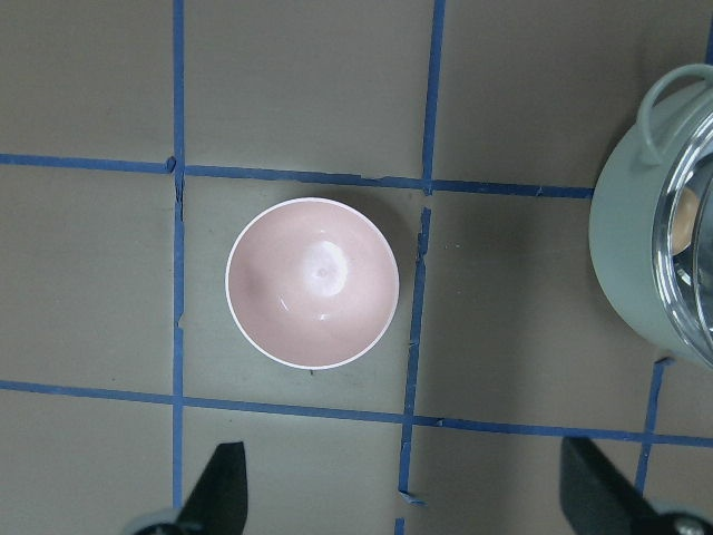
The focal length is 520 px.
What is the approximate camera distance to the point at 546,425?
20.44 inches

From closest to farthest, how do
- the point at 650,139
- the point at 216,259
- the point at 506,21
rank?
the point at 650,139
the point at 506,21
the point at 216,259

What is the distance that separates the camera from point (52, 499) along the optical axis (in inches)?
22.33

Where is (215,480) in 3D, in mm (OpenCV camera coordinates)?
(-35, 51, 123)

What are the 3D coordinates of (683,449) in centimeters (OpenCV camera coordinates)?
(32.3, 18.4, 51.5)

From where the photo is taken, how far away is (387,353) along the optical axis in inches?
20.35

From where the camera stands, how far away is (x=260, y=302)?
49.0 cm

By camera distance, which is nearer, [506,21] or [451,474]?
[506,21]

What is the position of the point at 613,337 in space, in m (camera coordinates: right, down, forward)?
(0.245, 0.069, 0.500)

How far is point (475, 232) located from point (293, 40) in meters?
0.245

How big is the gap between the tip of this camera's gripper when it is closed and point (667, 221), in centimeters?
29.9

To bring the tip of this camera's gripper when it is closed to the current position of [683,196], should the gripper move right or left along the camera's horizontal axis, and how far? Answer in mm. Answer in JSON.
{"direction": "right", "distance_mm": 218}

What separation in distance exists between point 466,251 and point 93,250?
371 mm

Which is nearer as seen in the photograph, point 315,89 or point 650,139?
point 650,139

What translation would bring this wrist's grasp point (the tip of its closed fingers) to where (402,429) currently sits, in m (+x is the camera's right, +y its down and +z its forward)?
(0.031, 0.109, 0.369)

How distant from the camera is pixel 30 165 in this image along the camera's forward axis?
50.6 cm

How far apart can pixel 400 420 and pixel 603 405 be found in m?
0.202

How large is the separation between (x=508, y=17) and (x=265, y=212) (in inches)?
10.92

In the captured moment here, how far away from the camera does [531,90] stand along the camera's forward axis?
1.534ft

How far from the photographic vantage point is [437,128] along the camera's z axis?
1.569 feet

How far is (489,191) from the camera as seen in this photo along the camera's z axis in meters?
0.484

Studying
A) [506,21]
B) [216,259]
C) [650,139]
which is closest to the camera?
[650,139]

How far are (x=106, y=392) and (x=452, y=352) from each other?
36.4cm

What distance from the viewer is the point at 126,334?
1.738 ft

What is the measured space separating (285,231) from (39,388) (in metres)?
0.321

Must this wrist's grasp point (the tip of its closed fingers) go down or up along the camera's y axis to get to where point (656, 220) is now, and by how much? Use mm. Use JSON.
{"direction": "up", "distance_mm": 92}

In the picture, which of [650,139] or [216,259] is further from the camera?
[216,259]
